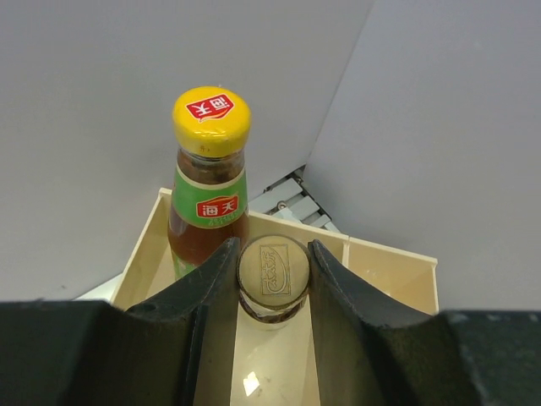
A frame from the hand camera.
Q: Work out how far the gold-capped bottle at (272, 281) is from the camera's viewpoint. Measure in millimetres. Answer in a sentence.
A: That's 125 mm.
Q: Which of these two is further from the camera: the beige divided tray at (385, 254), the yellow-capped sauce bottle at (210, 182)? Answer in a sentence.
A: The beige divided tray is farther.
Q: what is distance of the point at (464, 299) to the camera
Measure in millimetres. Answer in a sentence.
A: The point at (464, 299) sits about 304 mm away.
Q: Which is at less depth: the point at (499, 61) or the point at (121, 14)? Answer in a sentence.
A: It's the point at (121, 14).
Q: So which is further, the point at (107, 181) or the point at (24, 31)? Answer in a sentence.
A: The point at (107, 181) is the more distant one.
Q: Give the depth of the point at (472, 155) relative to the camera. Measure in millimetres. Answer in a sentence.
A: The camera is 241 mm from the point at (472, 155).
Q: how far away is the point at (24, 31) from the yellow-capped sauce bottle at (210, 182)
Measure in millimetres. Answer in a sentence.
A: I get 87 mm.
